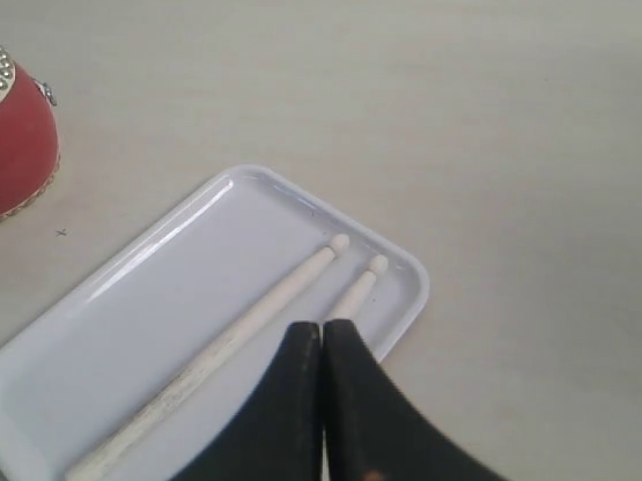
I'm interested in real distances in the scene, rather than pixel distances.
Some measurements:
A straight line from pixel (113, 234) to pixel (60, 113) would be 16.4 cm long.
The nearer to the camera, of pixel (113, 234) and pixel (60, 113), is pixel (113, 234).
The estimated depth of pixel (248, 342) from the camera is 37.3 cm.
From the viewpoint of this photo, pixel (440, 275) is 39.5 cm away.
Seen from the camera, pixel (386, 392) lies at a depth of 8.9 cm.
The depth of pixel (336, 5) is 60.3 cm.
